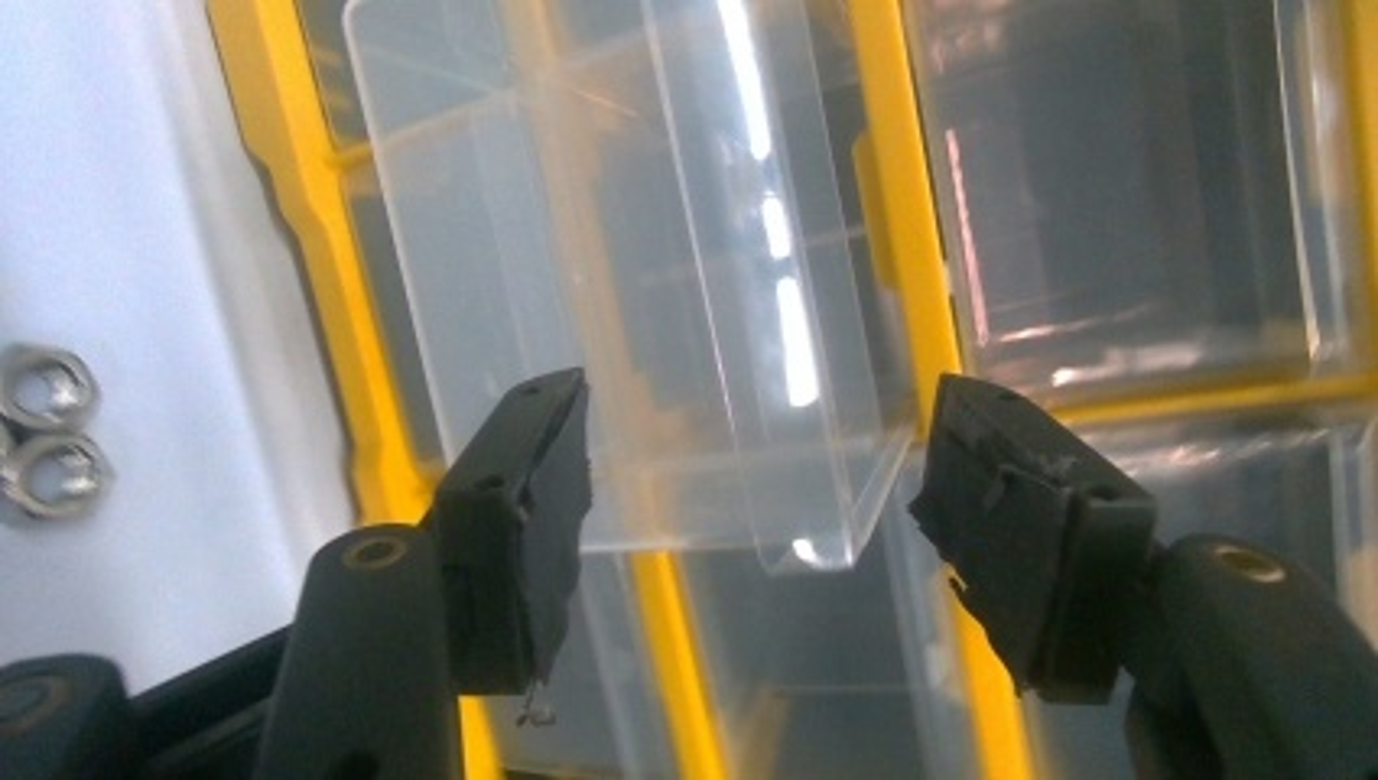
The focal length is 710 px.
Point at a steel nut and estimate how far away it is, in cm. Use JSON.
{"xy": [50, 394], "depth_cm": 18.1}
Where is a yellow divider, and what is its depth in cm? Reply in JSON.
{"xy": [261, 40], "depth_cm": 23.1}
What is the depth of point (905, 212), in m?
0.178
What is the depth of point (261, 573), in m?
0.225
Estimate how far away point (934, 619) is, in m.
0.192
